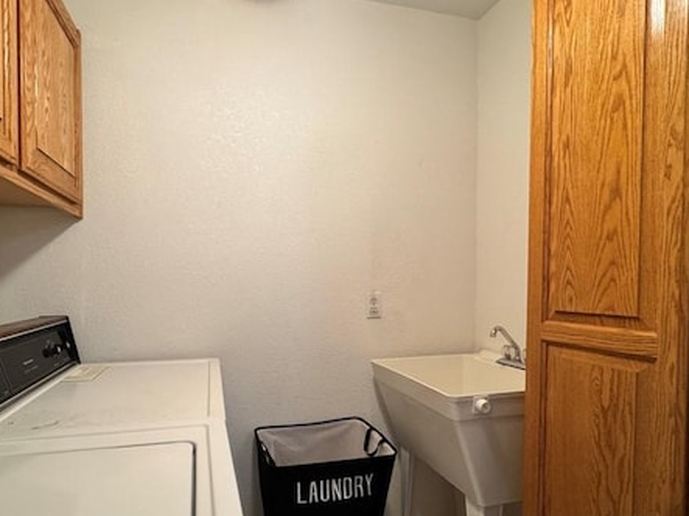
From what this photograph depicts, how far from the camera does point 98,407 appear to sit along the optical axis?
3.06 ft

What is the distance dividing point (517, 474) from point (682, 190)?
38.3 inches

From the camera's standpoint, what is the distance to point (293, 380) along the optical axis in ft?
5.78

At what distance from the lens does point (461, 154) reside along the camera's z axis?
2.11 metres

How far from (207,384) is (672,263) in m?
1.18

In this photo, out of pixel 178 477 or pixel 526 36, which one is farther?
pixel 526 36

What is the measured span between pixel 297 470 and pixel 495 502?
0.66 metres

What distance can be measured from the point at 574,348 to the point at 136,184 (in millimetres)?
1616

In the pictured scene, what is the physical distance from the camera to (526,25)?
6.12ft

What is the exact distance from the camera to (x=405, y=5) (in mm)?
2039

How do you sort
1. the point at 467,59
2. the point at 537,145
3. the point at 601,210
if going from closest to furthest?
the point at 601,210
the point at 537,145
the point at 467,59

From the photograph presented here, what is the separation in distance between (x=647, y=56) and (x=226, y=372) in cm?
162

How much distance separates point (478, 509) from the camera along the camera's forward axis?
1.33 meters

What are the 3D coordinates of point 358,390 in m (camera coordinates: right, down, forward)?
(0.05, 0.62, 1.85)

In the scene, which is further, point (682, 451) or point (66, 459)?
point (682, 451)

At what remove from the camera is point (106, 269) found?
1559 millimetres

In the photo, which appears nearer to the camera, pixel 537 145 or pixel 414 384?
pixel 537 145

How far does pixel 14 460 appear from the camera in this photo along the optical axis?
0.64 meters

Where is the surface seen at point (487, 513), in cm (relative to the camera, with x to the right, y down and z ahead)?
(46, 85, 133)

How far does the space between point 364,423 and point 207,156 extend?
4.41 ft

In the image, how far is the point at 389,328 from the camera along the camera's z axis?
193 centimetres

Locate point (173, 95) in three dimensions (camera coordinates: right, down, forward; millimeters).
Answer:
(-718, -663, 1679)

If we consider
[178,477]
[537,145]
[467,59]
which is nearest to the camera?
[178,477]
